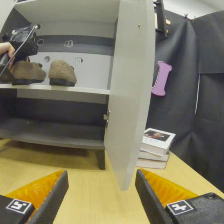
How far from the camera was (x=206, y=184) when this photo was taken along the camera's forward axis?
38.6 cm

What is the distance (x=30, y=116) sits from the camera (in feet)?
2.16

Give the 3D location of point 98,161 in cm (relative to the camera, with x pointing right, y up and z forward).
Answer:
(-4.6, -20.1, 47.1)

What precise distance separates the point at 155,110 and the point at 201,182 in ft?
2.25

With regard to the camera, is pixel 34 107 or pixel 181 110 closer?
pixel 34 107

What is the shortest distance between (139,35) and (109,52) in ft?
1.63

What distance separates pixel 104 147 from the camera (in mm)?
440

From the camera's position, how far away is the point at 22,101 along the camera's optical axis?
0.64 metres

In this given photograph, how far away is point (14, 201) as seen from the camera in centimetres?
5.6

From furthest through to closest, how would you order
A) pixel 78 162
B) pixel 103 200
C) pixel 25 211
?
pixel 78 162
pixel 103 200
pixel 25 211

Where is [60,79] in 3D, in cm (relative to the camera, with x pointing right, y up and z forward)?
(-14.8, 10.8, 37.6)

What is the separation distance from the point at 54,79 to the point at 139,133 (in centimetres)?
30.5

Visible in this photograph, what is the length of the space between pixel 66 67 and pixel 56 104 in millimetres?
348

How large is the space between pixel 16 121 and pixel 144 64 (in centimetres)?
62.5

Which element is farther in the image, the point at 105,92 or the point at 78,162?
the point at 78,162

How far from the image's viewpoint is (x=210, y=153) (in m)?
0.87

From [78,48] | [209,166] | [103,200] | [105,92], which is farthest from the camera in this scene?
[209,166]

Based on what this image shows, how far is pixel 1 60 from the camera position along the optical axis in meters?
0.22

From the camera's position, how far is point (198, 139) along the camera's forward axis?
0.99m

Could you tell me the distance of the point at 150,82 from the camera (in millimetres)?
188

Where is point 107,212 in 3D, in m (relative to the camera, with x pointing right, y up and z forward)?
(-0.005, -0.281, 0.257)

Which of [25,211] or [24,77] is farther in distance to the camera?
[24,77]

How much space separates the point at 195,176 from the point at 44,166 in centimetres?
61.8
